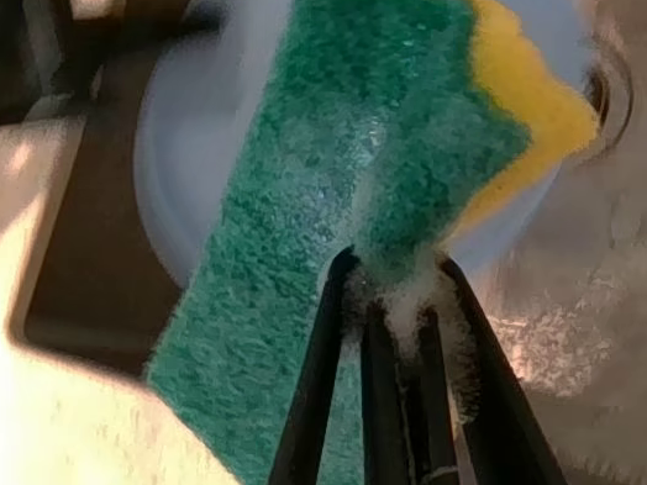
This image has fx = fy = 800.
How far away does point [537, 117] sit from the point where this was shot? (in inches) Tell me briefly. Estimated at 3.7 inches.
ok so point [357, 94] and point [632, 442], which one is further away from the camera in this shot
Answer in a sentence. Point [632, 442] is further.
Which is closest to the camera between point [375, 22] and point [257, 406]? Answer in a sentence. Point [375, 22] is closer to the camera.
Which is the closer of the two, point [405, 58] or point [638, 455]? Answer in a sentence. Point [405, 58] is the nearer one.
